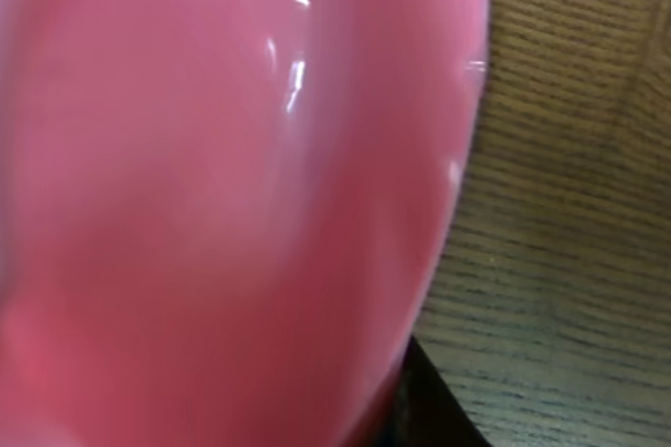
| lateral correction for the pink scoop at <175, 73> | Left. |
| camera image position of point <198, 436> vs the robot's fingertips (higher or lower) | Lower. |
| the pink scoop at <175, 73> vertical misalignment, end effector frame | Up: 5.1 centimetres. |
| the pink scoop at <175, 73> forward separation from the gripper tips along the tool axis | 1.3 centimetres. |
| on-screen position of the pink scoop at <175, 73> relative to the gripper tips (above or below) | Above. |
